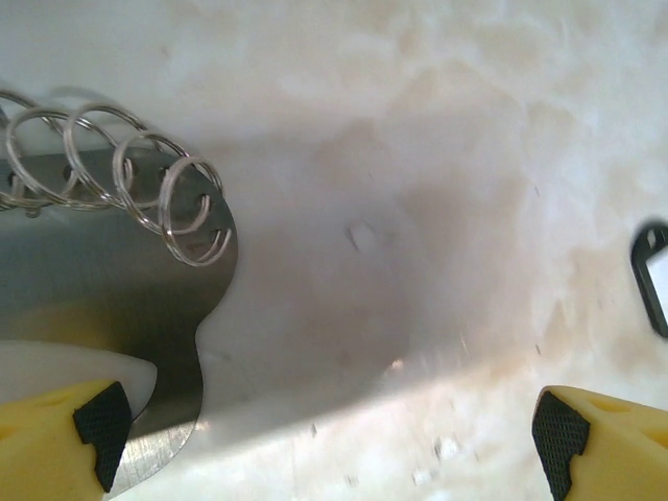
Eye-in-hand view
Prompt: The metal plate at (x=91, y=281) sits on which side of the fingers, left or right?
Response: left

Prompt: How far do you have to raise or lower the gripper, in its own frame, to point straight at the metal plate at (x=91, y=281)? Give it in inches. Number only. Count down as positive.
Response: -1.1

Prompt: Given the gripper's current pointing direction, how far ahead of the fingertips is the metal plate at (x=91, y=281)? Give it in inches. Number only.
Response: 0.4

